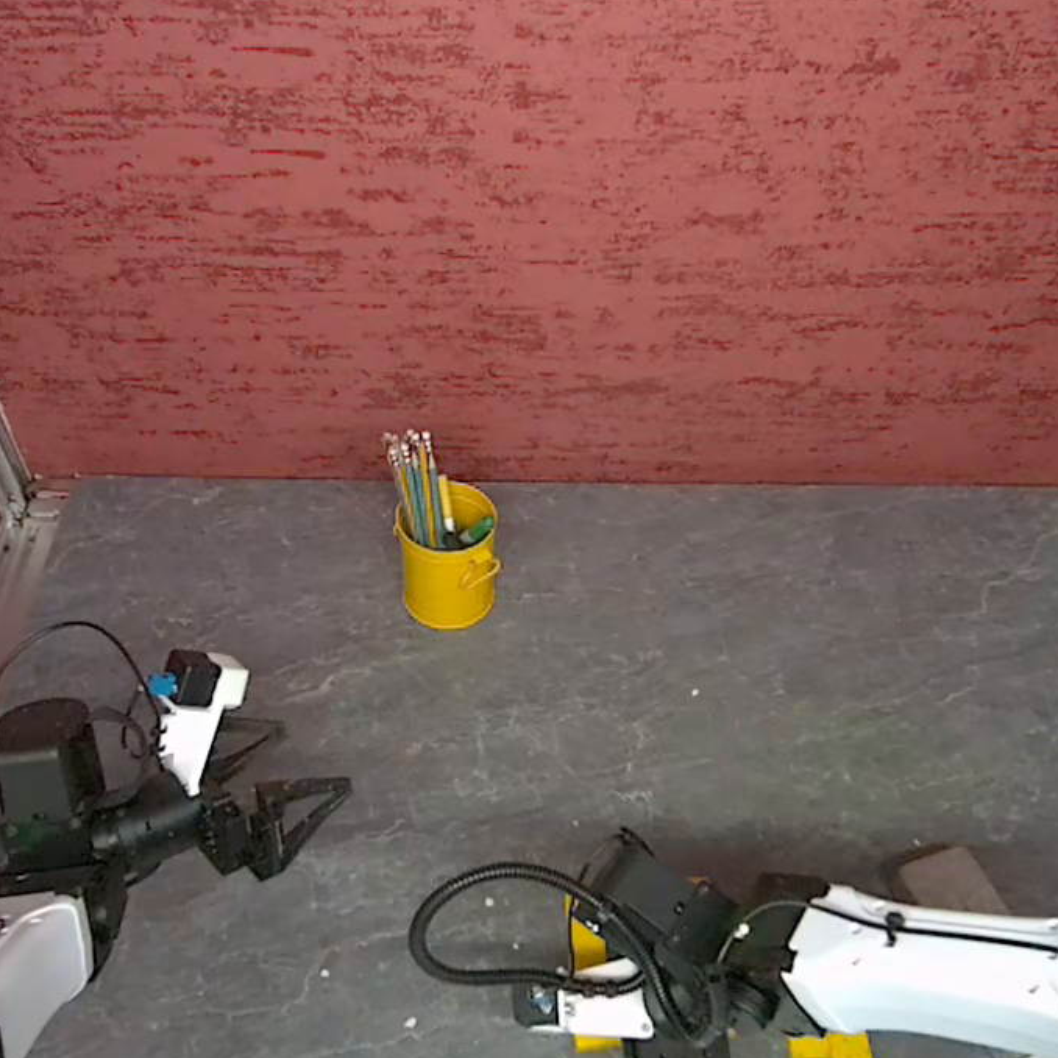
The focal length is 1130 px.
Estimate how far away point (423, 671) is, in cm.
108.7
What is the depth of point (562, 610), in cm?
113.1
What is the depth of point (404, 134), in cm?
94.4
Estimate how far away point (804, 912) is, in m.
0.620
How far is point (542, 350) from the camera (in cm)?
112.0
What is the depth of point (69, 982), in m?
0.620
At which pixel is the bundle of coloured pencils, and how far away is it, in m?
(425, 495), 1.043 m
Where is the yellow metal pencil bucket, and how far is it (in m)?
(454, 589), 1.068 m
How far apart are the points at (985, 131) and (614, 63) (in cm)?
32.2
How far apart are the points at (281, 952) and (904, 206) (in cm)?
83.1
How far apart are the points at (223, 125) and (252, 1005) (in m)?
0.716
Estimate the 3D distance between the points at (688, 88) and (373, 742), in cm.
61.8
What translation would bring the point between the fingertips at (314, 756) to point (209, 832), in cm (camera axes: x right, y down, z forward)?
-5.8, 4.1, -7.7
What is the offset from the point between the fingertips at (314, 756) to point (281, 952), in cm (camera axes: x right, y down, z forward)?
-3.7, 16.6, 6.2
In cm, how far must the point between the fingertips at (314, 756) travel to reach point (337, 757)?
18.4
